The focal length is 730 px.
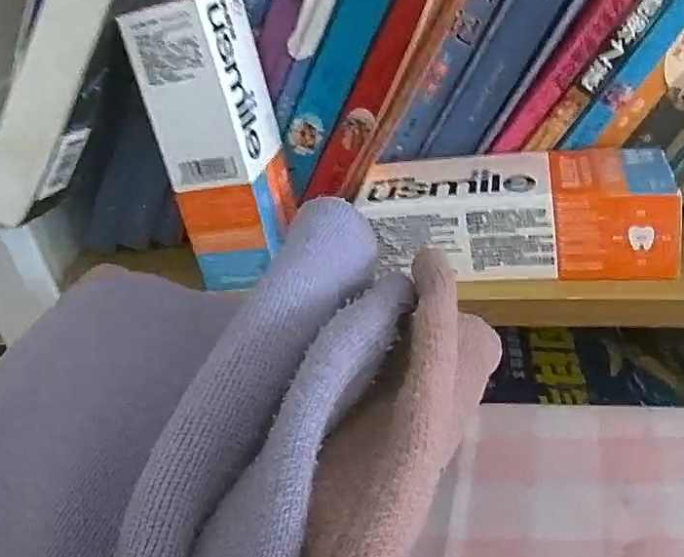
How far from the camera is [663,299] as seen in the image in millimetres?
286

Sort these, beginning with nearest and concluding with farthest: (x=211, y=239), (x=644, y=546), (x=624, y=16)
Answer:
(x=644, y=546)
(x=624, y=16)
(x=211, y=239)

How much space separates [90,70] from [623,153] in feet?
0.769

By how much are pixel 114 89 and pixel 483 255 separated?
0.187 metres

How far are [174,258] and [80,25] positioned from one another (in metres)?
0.159

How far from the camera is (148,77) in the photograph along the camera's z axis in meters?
0.303

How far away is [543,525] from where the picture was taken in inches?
9.55

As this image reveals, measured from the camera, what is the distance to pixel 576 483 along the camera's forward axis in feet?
0.840

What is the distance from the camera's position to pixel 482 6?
0.312m

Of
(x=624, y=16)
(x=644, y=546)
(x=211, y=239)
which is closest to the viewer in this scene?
(x=644, y=546)

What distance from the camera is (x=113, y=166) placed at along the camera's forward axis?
1.314ft

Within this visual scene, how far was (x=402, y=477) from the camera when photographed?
10.8cm

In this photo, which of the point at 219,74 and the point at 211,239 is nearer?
the point at 219,74

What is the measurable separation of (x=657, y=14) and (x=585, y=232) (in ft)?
0.345

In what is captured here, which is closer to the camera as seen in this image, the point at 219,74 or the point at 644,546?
the point at 644,546

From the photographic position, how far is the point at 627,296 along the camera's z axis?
0.957ft

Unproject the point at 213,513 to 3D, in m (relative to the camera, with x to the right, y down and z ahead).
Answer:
(-0.020, 0.038, 0.112)

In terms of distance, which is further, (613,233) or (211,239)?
(211,239)

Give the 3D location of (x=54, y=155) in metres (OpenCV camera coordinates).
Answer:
(-0.122, -0.057, 0.298)

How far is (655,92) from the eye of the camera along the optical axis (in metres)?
0.311

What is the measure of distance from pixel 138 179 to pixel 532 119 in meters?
0.215

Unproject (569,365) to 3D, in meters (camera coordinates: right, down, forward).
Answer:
(0.133, 0.045, 0.408)

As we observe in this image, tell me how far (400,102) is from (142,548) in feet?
0.897
